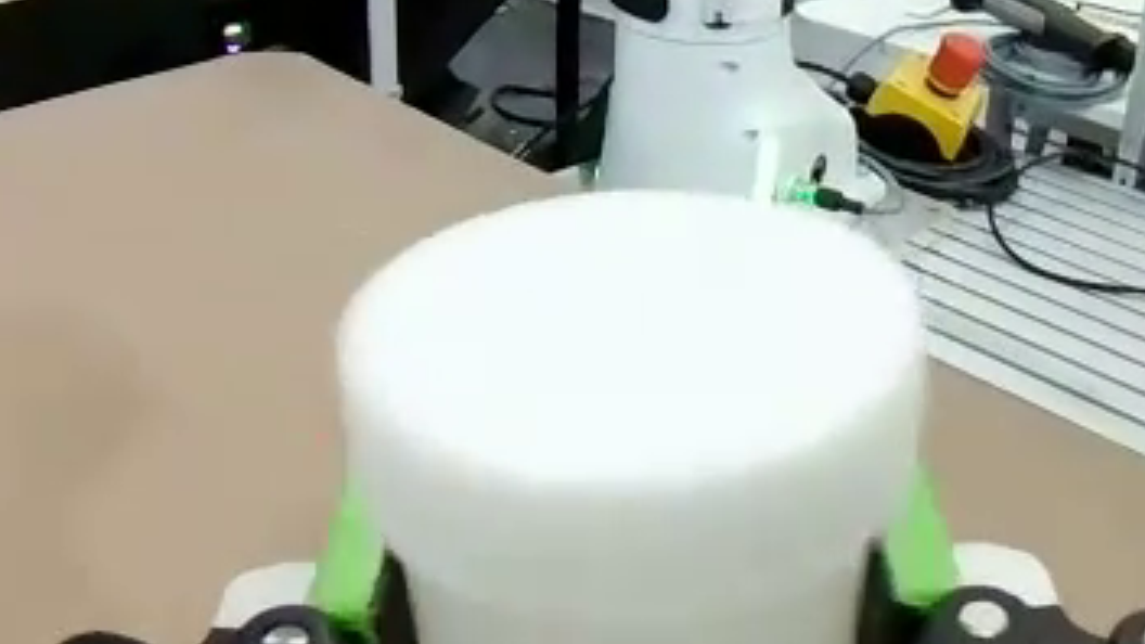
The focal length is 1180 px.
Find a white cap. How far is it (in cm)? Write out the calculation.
Pixel: (629, 401)
Opposite edges: (346, 404), (922, 404)
Size in the image = 922 - 346 = 576 px
Real size ≈ 5.9 cm
Depth = focal length · real size / size in the image = 1180 · 5.9 / 576 = 12.1 cm
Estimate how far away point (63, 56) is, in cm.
155.2
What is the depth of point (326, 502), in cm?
33.0
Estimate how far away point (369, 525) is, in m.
0.120
